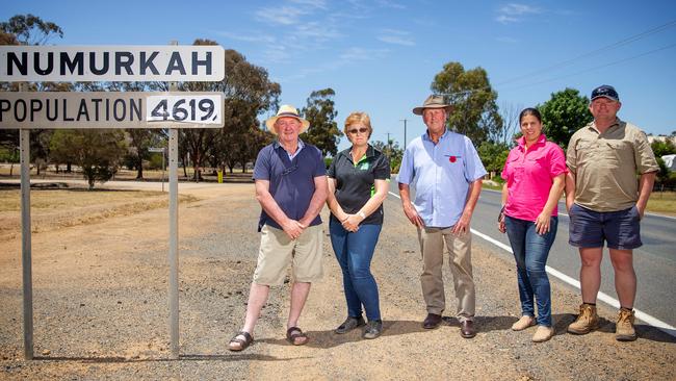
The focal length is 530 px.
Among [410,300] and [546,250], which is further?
[410,300]

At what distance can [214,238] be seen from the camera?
34.8 ft

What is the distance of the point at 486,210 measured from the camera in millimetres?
17516

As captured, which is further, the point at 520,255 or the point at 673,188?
the point at 673,188

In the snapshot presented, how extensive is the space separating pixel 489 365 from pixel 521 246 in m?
1.27

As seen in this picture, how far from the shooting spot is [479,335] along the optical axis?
446cm

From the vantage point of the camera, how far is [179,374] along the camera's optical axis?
3641 millimetres

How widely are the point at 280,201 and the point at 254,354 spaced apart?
3.94 ft

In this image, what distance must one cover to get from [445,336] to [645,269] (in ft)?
15.3

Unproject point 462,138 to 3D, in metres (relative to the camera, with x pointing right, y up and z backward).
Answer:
(1.11, 0.46, -4.70)

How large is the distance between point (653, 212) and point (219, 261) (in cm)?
1609

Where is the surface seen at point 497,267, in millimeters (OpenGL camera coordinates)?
(2294, -1099, -7566)

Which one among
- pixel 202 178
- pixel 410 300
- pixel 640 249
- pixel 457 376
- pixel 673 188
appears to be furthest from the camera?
pixel 202 178

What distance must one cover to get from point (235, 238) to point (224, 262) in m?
2.75

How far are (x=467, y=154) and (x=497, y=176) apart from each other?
2154 inches

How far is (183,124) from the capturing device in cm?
388

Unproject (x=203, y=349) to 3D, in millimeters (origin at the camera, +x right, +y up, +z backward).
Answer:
(-1060, -1248, -4145)

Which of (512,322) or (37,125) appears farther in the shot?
(512,322)

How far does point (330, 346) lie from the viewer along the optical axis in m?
4.27

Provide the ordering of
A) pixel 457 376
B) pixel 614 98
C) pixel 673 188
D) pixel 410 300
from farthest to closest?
pixel 673 188, pixel 410 300, pixel 614 98, pixel 457 376

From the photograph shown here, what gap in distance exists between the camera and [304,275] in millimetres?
4375

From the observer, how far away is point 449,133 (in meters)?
4.71

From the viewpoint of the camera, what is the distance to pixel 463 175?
4.65 metres
